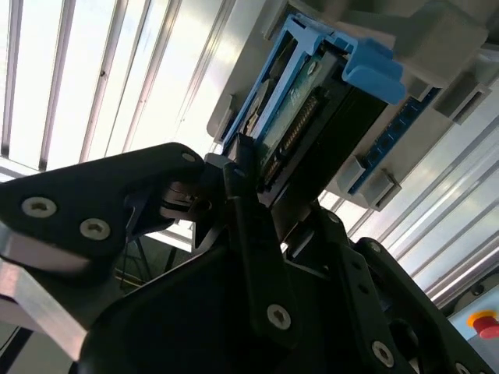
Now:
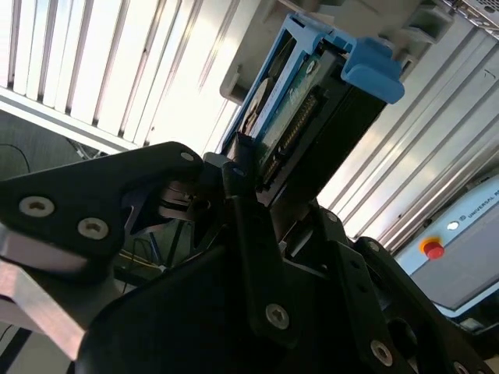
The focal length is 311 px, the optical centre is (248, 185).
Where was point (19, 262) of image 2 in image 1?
on the gripper
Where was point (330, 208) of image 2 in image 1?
hidden
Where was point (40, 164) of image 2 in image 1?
hidden
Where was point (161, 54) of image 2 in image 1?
[125, 79]
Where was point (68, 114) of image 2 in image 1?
[6, 155]
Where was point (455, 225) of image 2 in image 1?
out of view
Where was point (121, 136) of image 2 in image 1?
hidden
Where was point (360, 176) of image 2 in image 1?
[393, 232]
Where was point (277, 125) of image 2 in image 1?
moved
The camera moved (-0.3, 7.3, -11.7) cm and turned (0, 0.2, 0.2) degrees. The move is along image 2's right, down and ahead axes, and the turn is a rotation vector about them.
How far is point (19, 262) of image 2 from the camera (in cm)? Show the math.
Same point in image 1: it moves with the camera, so can't triangulate
Estimated depth: about 6.4 cm
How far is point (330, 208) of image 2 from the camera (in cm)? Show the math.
Same point in image 1: hidden, so can't triangulate
Estimated depth: about 53.5 cm
